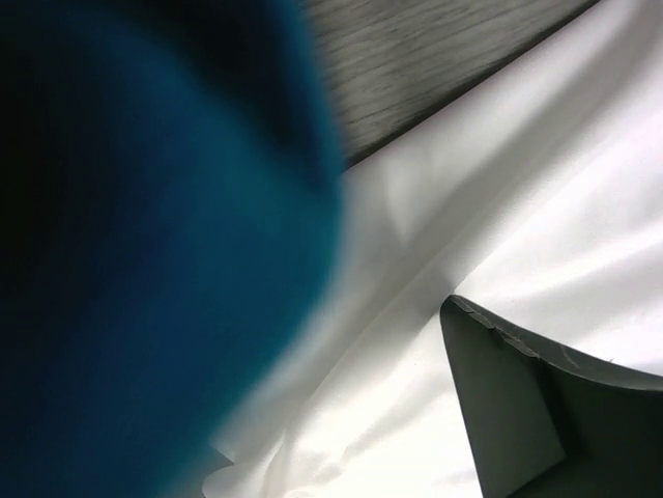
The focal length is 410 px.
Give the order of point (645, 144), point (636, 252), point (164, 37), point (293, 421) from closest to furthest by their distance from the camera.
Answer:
point (164, 37)
point (645, 144)
point (636, 252)
point (293, 421)

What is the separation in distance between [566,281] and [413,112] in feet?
0.30

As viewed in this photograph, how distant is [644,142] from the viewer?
0.425 feet

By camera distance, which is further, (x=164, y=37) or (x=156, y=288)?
(x=156, y=288)

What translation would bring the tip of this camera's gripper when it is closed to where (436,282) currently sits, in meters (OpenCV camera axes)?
(0.042, -0.007, 0.001)

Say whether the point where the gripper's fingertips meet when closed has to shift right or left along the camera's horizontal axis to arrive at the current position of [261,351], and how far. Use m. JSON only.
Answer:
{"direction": "left", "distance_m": 0.025}

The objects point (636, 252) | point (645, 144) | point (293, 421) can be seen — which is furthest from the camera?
point (293, 421)

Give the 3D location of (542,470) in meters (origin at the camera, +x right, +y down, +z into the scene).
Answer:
(0.044, 0.046, 0.084)

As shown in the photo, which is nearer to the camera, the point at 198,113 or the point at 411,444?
the point at 198,113

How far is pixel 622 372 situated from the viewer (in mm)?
77

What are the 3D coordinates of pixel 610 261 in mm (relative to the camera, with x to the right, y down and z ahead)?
(105, 4, 152)

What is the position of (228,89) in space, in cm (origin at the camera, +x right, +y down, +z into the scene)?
(-3.0, -4.7, 11.7)

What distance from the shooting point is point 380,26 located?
0.11m

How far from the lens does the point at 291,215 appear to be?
5.43 inches

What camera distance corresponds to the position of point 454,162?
0.428 feet

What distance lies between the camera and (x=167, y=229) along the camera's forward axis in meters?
0.14

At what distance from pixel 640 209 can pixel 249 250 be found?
13.9cm

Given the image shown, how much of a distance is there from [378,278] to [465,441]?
0.11m

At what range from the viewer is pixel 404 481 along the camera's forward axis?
0.21m

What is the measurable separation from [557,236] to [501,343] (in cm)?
6.5

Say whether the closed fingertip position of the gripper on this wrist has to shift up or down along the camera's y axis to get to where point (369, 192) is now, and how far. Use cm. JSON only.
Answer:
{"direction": "up", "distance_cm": 3.8}

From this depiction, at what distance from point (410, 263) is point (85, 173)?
0.369ft

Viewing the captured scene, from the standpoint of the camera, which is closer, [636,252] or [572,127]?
[572,127]

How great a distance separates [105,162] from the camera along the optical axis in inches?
4.98

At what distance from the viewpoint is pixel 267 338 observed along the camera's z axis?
0.16 m

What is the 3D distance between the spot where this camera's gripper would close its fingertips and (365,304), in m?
0.02

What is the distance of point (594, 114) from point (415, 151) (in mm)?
55
